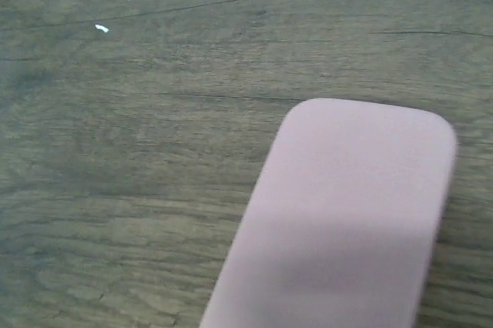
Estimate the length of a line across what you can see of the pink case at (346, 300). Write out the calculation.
Physical span ≈ 6.8 cm
Edges: (223, 268), (414, 319)
Apparent span = √((414 - 223)² + (319 - 268)²) = 198 px
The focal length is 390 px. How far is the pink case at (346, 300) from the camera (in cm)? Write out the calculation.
Distance = focal length × physical span / apparent span = 390 × 6.8 / 198 = 13.4 cm
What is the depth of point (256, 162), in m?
0.195
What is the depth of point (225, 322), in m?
0.138
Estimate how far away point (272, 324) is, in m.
0.133
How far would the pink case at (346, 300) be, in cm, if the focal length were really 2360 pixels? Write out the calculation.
Distance = focal length × physical span / apparent span = 2360 × 6.8 / 198 = 81.1 cm
